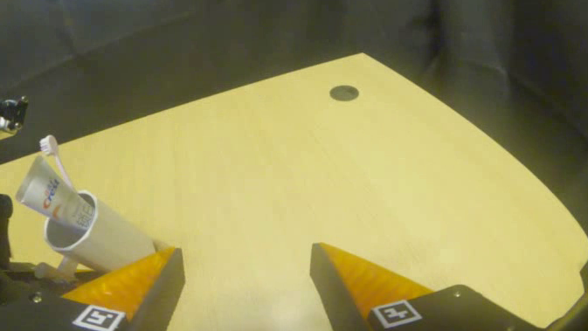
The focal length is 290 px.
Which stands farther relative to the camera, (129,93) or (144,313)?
(129,93)

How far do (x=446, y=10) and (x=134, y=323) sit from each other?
27.95 inches

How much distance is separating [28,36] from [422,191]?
0.847m

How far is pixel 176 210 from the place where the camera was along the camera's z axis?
0.355 m

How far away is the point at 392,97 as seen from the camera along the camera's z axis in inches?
19.09

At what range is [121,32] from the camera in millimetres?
458

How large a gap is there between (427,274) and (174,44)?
2.133ft

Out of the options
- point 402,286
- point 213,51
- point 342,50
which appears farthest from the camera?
point 342,50

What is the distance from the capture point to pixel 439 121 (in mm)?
416

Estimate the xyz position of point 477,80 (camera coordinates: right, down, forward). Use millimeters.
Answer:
(420, -186, 503)

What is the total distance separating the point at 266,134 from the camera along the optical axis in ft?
1.487

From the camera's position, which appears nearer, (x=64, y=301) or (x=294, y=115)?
(x=64, y=301)

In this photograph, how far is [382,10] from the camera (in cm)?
55.7

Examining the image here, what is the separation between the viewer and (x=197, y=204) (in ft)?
1.178

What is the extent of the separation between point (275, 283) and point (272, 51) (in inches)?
22.10

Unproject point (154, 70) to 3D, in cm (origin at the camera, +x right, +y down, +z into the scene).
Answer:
(-31.6, -24.2, 55.0)

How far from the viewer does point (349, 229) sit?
1.027 ft

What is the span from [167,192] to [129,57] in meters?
0.388

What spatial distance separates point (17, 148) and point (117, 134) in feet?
1.397

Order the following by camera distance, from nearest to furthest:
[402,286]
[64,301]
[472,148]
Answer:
[64,301] < [402,286] < [472,148]

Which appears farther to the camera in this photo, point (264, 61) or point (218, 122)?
point (264, 61)

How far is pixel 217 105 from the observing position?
0.544 m

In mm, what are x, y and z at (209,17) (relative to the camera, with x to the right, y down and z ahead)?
(-173, -359, 504)
